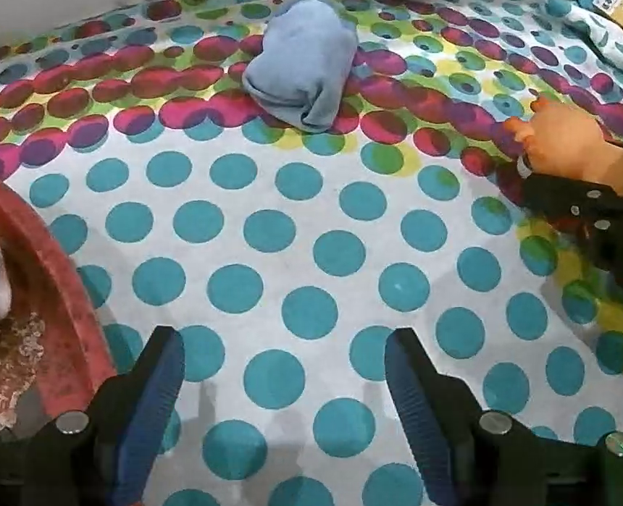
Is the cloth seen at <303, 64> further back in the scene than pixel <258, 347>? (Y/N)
Y
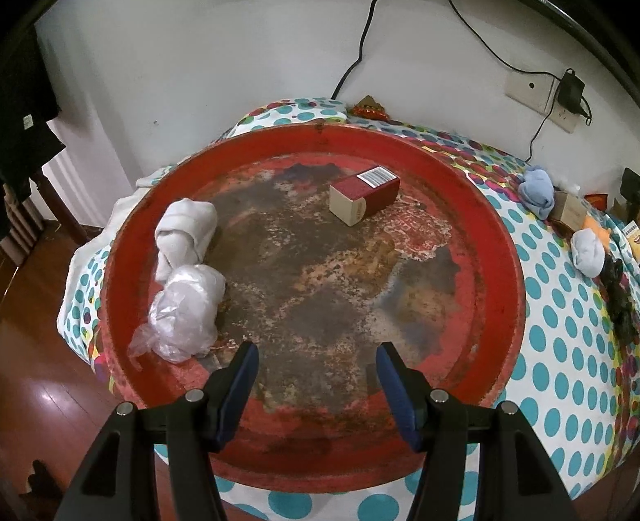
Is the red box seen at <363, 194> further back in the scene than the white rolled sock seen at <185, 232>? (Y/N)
Y
